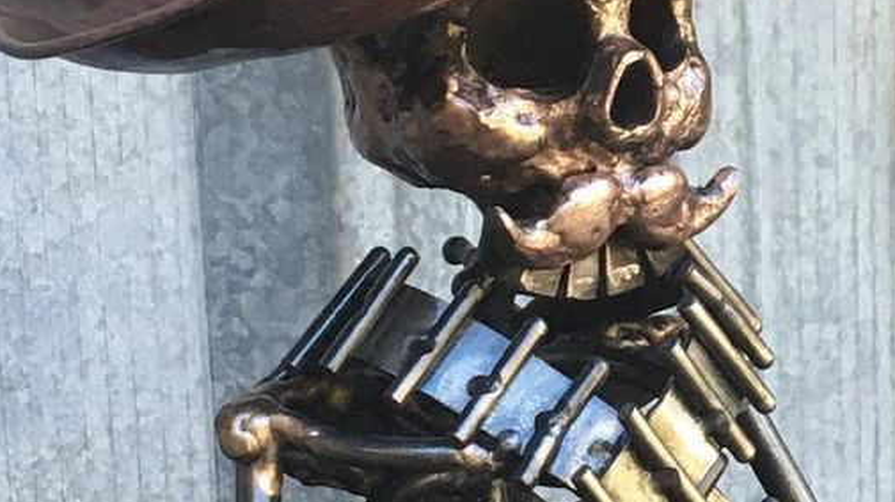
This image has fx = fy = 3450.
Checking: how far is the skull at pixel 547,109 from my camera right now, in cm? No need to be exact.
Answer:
~53 centimeters
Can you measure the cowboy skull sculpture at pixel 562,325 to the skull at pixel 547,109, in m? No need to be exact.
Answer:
~0.05 meters
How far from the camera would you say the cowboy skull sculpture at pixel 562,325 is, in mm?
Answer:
~572 millimeters
